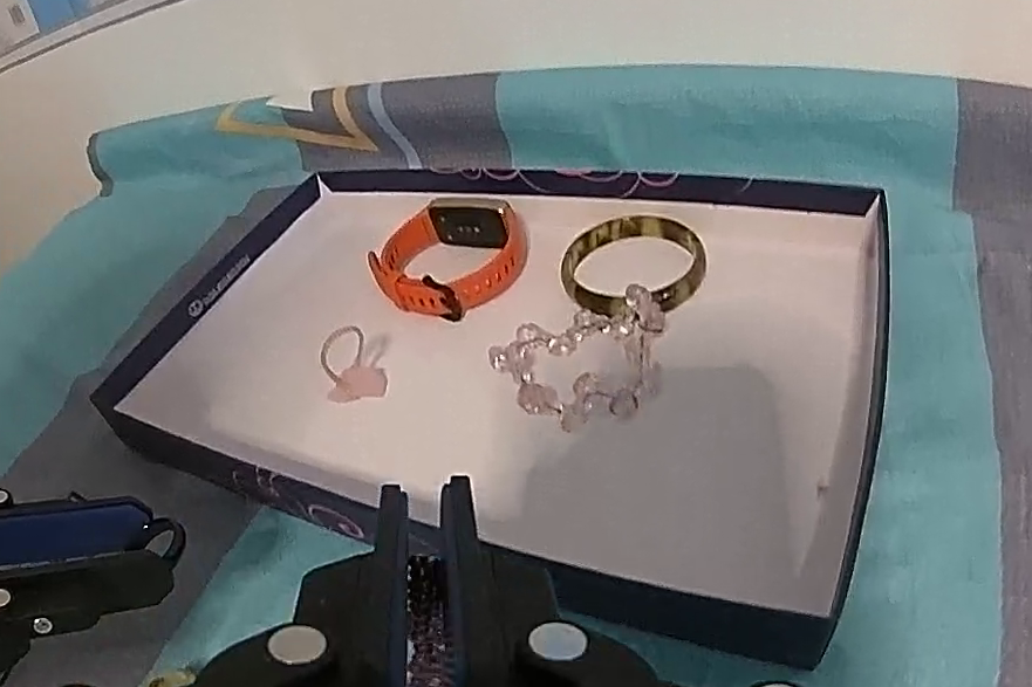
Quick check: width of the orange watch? 7 centimetres.
